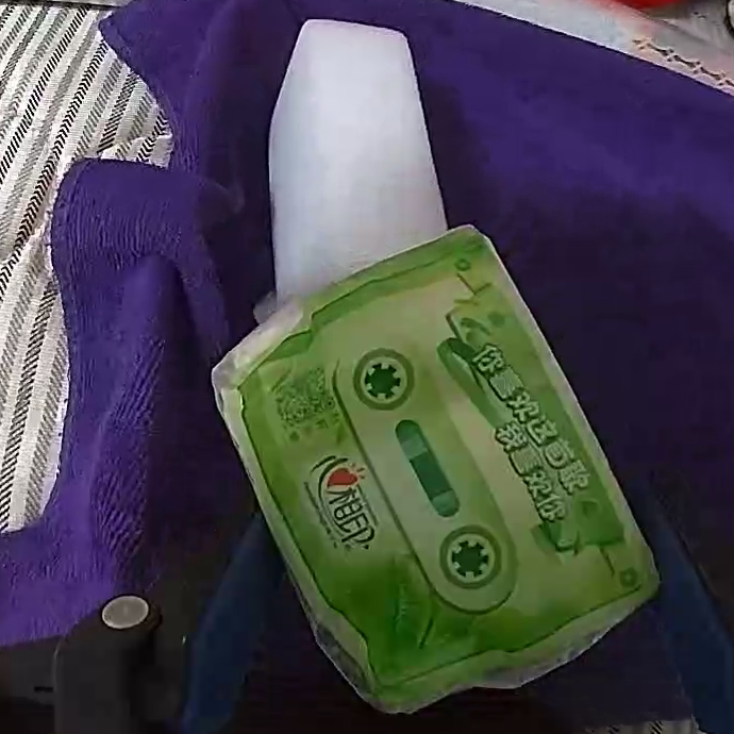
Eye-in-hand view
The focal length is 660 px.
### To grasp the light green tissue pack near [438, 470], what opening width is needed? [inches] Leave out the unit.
2.1

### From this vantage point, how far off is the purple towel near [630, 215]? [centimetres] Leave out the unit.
23.6

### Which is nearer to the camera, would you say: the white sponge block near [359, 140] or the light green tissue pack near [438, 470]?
light green tissue pack

